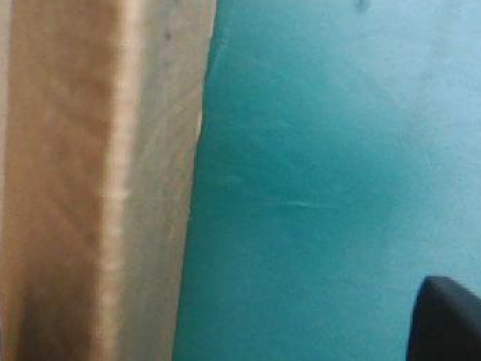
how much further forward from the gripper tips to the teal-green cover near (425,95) Roughly 6.4 cm.
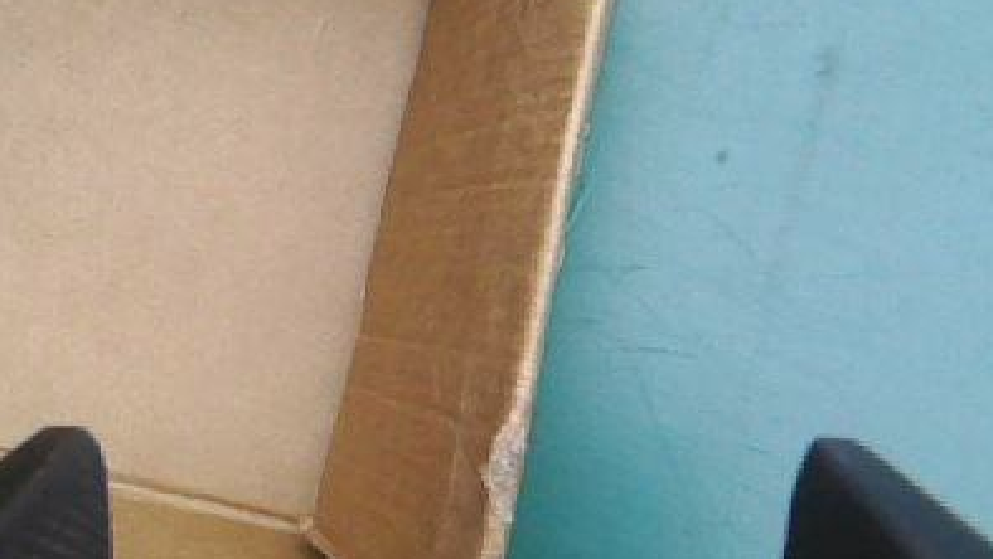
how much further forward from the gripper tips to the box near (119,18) Roughly 24.3 cm.
